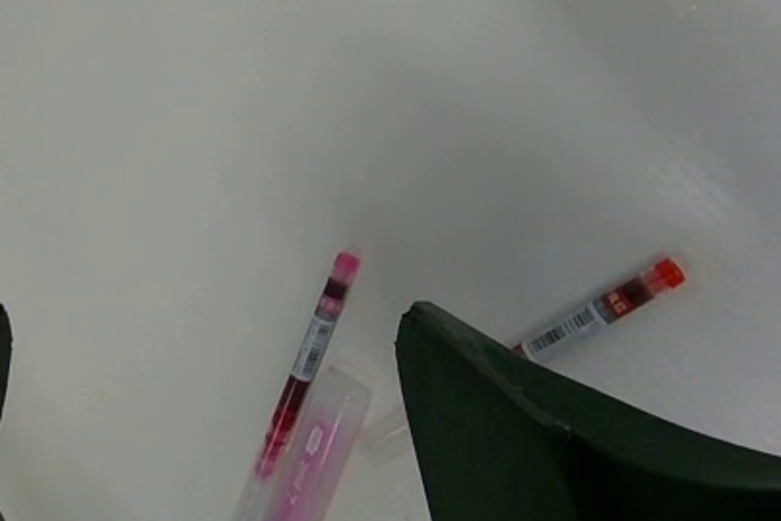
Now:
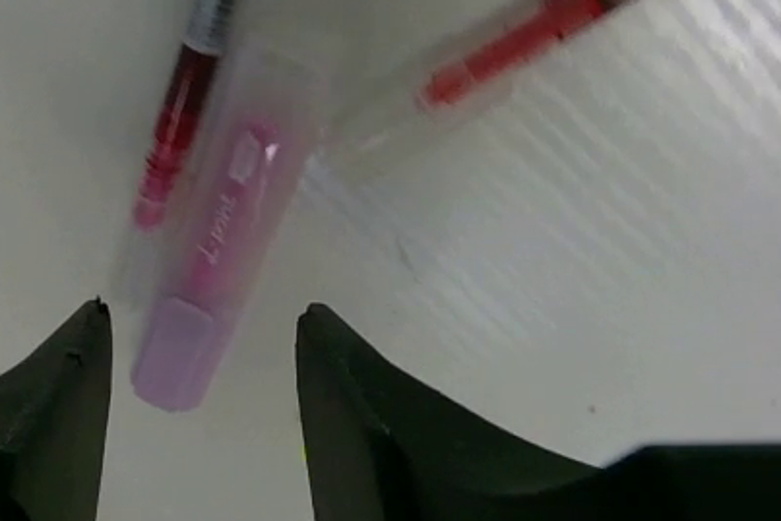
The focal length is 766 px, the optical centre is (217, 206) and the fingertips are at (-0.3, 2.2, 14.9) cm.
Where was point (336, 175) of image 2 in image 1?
[367, 457]
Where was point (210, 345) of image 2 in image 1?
out of view
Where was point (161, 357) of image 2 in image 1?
out of view
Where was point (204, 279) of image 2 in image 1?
[288, 514]
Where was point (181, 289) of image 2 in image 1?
[273, 519]
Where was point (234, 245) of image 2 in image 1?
[306, 493]
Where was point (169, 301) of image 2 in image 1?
out of view
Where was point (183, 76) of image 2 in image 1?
[289, 391]
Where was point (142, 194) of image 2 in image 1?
[261, 457]
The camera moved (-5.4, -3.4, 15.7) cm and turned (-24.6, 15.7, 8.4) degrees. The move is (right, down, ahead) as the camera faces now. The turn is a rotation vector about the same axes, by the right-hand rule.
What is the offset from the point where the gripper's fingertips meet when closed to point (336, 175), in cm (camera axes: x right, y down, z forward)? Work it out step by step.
In image 1: (367, 457)
Lens distortion: small
Without the rotation = (367, 457) rotated by (24.6, -15.7, -8.4) degrees = (160, 109)
Parallax in x = 160 - 336 = -176 px
Pixels from centre = 160 - 217 = -57 px
Depth = (focal length · move right - pixels from centre · move ahead) / parallax = (766 · (-5.4) - (-57) · 15.7) / (-176) = (-4136.4 - (-894.9)) / (-176) = -3241.5 / (-176) = 18.4 cm
Right of the camera = (x - centre x) · depth / focal length = (336 - 217) · 18.4 / 766 = 2.9 cm
Down from the camera = (y - centre y) · depth / focal length = (175 - 206) · 18.4 / 766 = -0.7 cm
From the fingertips = (right, down, depth) - fingertips = (2.9, -0.7, 18.4) - (-0.3, 2.2, 14.9) = (3.2, -2.9, 3.5) cm
Would the fingertips close on that exact spot? no
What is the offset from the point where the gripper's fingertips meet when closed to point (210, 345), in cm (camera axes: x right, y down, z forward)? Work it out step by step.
In image 1: out of view, so can't triangulate
Estimated depth ≈ 21.6 cm
Right of the camera = (x - centre x) · depth / focal length = (210 - 217) · 21.6 / 766 = -0.2 cm
Down from the camera = (y - centre y) · depth / focal length = (345 - 206) · 21.6 / 766 = 3.9 cm
From the fingertips = (right, down, depth) - fingertips = (-0.2, 3.9, 21.6) - (-0.3, 2.2, 14.9) = (0.1, 1.7, 6.7) cm
Would the fingertips close on that exact spot? no
